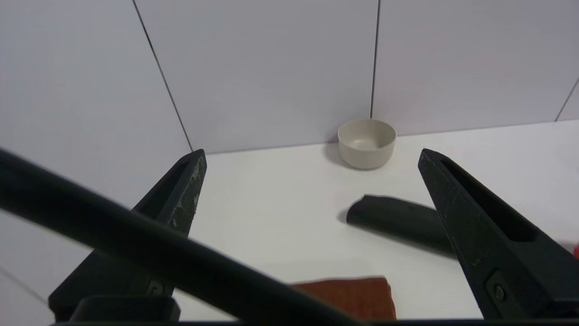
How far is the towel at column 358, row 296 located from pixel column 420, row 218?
15.8 cm.

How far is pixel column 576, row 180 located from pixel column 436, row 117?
24.4 cm.

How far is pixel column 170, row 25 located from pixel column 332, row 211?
42.0 cm.

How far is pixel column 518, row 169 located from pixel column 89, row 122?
69.8 cm.

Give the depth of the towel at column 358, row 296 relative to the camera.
34.1 cm.

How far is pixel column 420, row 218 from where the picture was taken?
42.4 cm.

